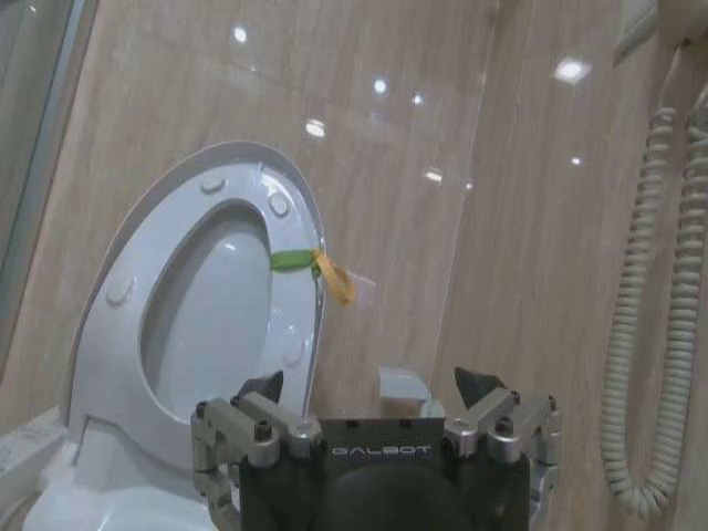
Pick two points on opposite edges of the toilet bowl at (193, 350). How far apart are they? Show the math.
Actual size ≈ 37.2 cm
Endpoints: (82, 320), (310, 383)
Size in pixels = √((310 - 82)² + (383 - 320)²) = 237 px
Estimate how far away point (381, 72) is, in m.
0.993
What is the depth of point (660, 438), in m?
0.297
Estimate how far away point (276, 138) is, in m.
0.969
